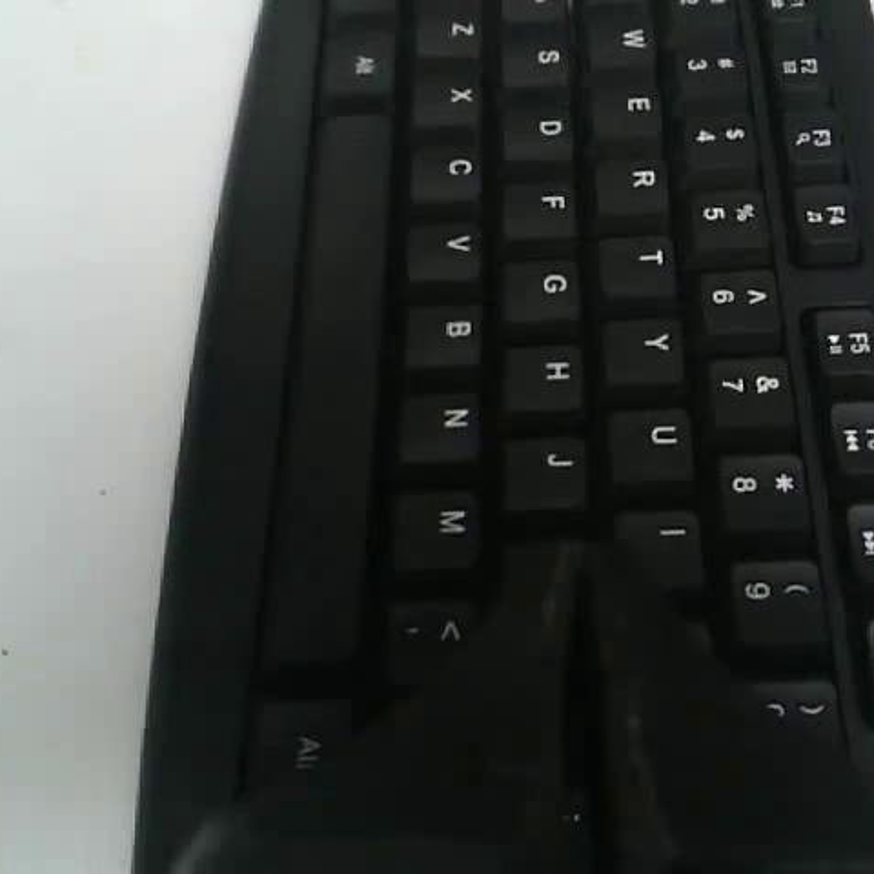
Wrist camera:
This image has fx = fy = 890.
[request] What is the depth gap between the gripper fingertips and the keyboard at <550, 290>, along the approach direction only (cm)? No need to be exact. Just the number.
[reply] 7
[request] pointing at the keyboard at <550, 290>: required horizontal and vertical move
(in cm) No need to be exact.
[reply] 0 left and 3 up
